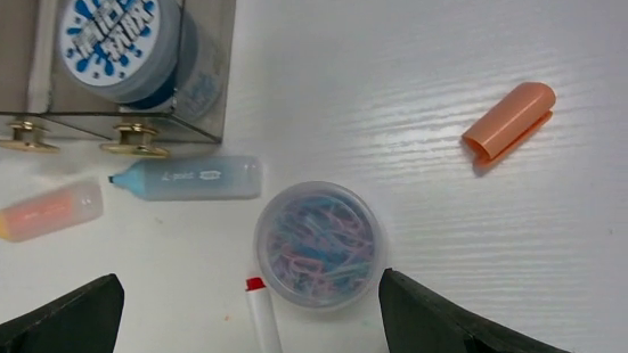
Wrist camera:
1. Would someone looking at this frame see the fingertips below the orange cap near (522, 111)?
yes
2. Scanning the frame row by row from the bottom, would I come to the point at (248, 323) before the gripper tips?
yes
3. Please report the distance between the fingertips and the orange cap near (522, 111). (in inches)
6.2
